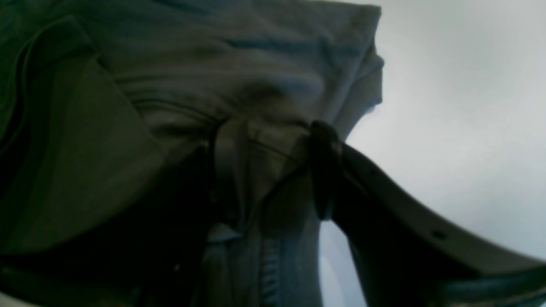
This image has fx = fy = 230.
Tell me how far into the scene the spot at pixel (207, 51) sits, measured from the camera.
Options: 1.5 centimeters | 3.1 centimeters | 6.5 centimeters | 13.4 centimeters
13.4 centimeters
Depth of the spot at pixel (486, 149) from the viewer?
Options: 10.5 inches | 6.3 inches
6.3 inches
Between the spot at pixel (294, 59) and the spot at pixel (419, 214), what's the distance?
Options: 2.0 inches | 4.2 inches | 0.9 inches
4.2 inches
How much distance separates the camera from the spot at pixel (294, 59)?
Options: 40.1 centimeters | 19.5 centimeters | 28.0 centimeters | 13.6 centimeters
13.6 centimeters
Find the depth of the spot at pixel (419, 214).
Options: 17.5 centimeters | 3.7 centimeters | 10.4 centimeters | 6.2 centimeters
6.2 centimeters
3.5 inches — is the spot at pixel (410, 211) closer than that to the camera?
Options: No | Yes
Yes
